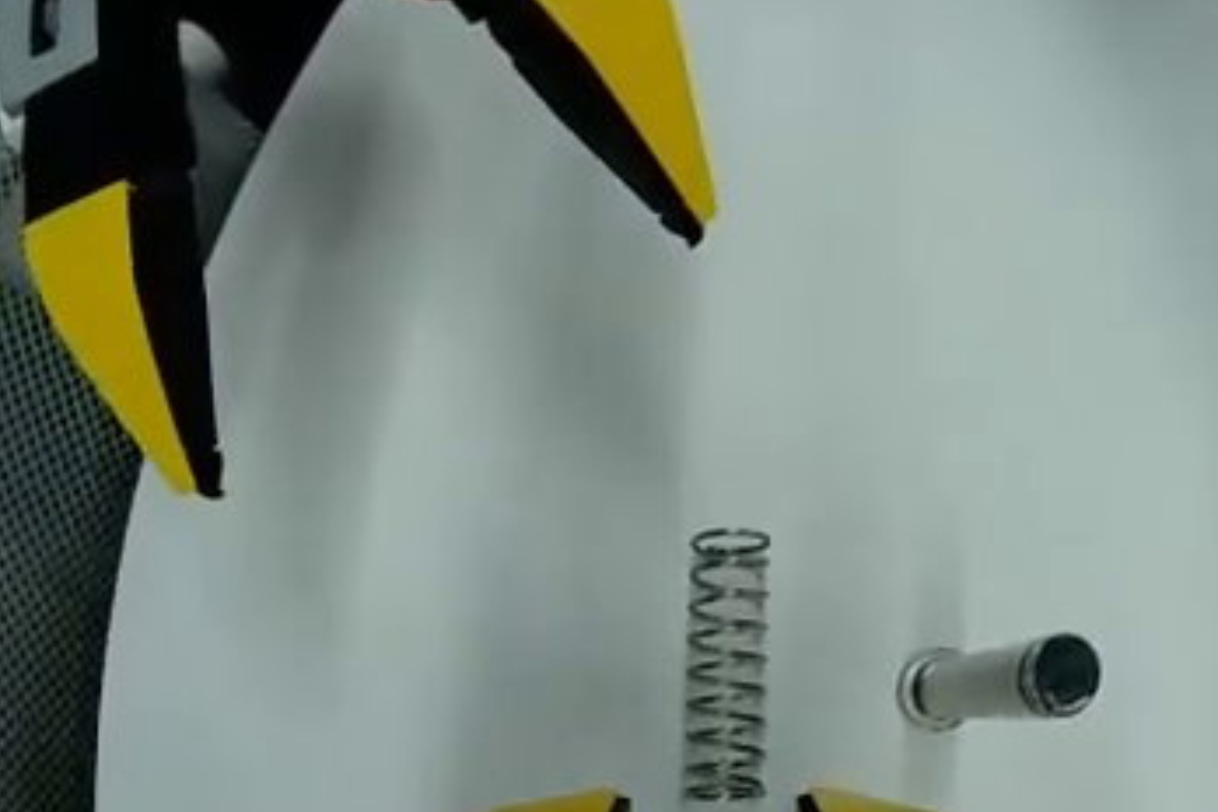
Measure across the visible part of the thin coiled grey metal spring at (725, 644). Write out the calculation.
Physical size ≈ 5.4 cm
Edges: (723, 800), (728, 531)
Size in pixels = √((728 − 723)² + (800 − 531)²) = 269 px
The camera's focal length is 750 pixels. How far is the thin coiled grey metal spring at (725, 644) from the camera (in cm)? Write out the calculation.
Depth = focal length × physical size / size in pixels = 750 × 5.4 / 269 = 15.1 cm
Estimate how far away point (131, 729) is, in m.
0.137
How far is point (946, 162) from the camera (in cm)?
18.0
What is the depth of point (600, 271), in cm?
17.0
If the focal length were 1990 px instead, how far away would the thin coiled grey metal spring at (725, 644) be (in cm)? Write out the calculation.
Depth = focal length × physical size / size in pixels = 1990 × 5.4 / 269 = 39.9 cm
